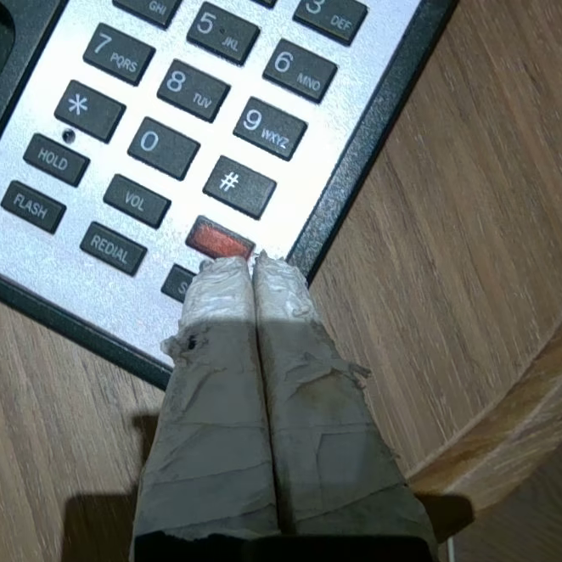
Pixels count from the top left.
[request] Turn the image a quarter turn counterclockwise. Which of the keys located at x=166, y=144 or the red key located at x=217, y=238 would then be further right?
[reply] The red key.
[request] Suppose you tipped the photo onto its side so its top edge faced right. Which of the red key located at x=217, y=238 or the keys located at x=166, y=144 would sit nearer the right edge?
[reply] The keys.
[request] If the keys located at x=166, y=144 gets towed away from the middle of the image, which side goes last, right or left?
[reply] Right.
